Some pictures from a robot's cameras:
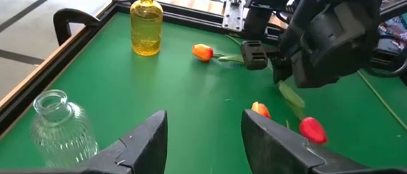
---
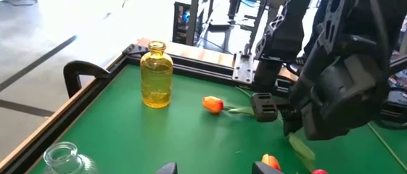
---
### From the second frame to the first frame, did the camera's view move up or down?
down

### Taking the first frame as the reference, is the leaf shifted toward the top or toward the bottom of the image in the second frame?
toward the bottom

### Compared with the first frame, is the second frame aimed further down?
no

